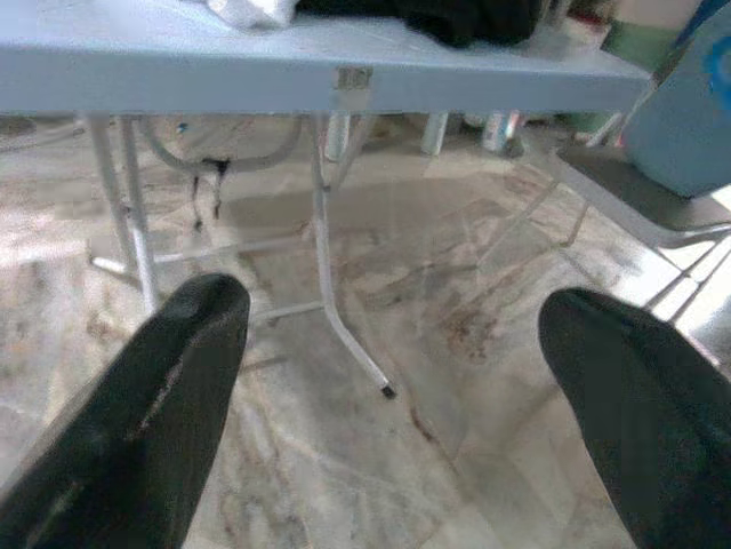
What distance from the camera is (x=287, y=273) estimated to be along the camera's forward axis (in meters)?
1.177

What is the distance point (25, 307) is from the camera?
0.967 m

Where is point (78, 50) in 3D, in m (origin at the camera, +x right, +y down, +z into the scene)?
(-0.172, -0.131, 0.273)

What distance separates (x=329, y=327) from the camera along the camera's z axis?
1077 millimetres

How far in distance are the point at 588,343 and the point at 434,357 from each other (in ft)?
3.314

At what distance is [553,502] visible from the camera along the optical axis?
875mm

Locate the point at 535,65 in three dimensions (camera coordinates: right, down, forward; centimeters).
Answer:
(16.0, -20.0, 44.5)

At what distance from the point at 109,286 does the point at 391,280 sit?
0.675 meters

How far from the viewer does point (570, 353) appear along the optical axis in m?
0.092

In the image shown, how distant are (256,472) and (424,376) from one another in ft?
1.322

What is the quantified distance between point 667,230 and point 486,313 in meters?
0.455

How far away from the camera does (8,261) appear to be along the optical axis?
3.436ft

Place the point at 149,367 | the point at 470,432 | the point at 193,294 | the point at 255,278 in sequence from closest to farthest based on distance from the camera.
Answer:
the point at 149,367
the point at 193,294
the point at 470,432
the point at 255,278

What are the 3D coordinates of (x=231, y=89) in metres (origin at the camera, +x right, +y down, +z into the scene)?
(-0.095, -0.127, 0.319)

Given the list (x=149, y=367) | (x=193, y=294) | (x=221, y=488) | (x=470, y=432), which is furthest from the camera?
(x=470, y=432)

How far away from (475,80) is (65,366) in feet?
2.959

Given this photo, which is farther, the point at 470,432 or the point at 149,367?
the point at 470,432

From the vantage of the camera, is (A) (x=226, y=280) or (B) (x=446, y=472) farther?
(B) (x=446, y=472)

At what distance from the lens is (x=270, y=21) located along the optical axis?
37.2 cm

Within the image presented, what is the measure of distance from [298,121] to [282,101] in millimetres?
525

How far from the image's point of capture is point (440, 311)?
1.189m

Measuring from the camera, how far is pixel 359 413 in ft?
3.047

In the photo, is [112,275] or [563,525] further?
[112,275]
